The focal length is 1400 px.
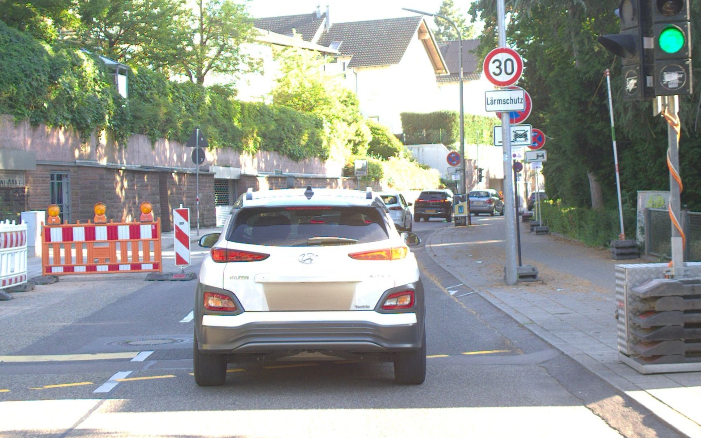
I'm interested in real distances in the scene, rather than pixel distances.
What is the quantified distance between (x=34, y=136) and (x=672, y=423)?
106 ft

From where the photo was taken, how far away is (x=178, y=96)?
56.0m

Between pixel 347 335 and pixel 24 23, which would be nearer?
pixel 347 335

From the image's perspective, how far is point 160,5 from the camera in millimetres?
56721

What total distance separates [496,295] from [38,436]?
11.2 meters

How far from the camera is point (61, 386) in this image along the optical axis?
37.8 feet

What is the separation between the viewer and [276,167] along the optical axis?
232 ft

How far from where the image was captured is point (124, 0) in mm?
47794

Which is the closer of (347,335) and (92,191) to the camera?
(347,335)

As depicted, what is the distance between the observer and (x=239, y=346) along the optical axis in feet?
32.8

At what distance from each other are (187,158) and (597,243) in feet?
93.7

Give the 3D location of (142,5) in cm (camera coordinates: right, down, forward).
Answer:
(-833, -851, 5593)

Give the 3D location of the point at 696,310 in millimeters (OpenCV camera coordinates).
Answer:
(2617, 688, 10603)

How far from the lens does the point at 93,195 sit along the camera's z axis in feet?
142

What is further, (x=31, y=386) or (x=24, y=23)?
(x=24, y=23)

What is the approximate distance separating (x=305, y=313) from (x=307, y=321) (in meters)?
0.06

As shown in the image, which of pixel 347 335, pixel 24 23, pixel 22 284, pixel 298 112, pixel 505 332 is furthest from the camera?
pixel 298 112

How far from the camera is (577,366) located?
39.0ft

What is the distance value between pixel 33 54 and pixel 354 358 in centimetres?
3102

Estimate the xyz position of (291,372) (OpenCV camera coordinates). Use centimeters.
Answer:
(-46, 119, 1090)

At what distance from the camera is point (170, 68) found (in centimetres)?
5930

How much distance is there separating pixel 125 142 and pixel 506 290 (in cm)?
2948

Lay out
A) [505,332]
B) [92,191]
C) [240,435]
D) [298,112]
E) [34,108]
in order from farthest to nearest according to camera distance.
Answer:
1. [298,112]
2. [92,191]
3. [34,108]
4. [505,332]
5. [240,435]
